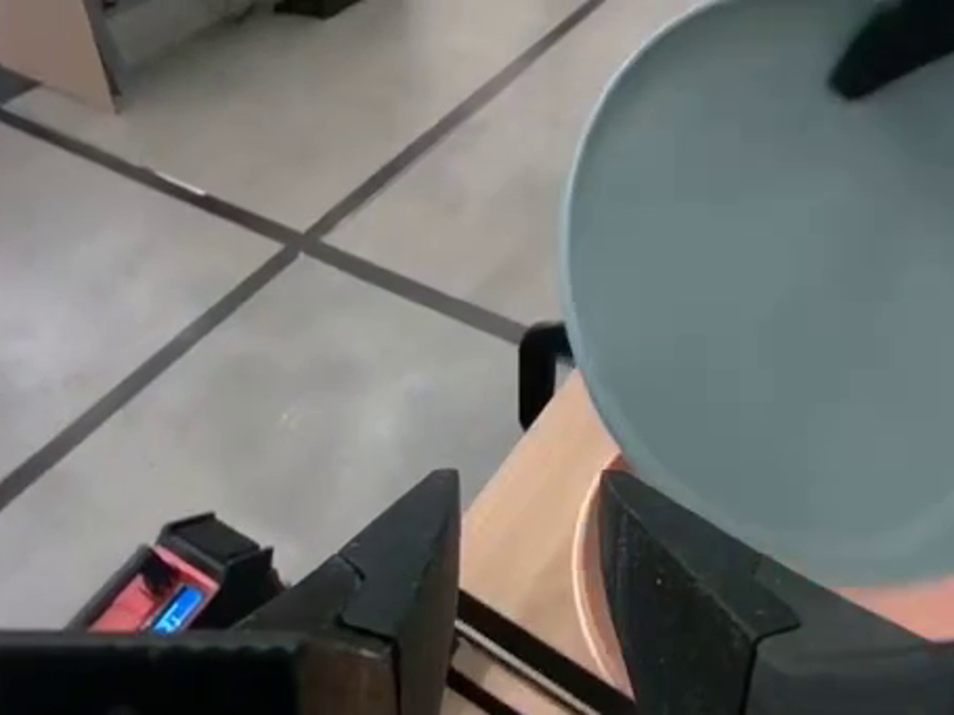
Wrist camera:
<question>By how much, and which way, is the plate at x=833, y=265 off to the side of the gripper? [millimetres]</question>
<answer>106mm right</answer>
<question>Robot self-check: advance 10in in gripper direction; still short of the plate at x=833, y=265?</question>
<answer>No</answer>
